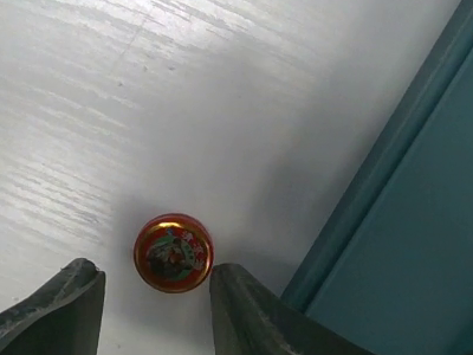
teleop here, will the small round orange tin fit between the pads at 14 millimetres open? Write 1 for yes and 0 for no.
0
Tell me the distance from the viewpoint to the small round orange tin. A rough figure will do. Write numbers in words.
One hundred sixty-four millimetres.
